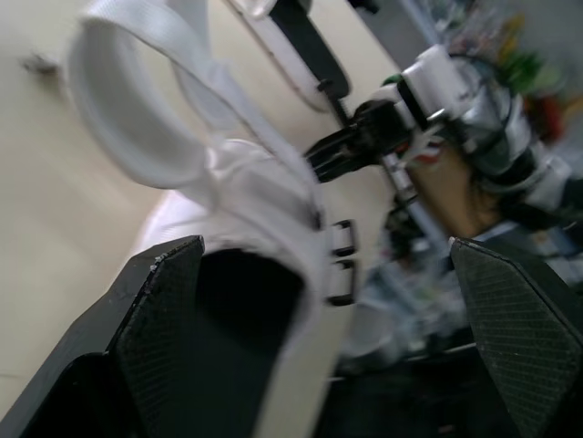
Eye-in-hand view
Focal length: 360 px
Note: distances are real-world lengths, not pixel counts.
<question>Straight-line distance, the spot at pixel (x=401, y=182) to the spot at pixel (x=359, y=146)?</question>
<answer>Approximately 4.5 centimetres.</answer>
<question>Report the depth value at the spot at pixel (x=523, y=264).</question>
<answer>Estimated at 7.4 centimetres.</answer>
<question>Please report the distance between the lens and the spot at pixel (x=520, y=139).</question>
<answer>The spot at pixel (x=520, y=139) sits about 33.2 centimetres away.</answer>
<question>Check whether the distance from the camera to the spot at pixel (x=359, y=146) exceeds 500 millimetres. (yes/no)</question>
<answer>no</answer>
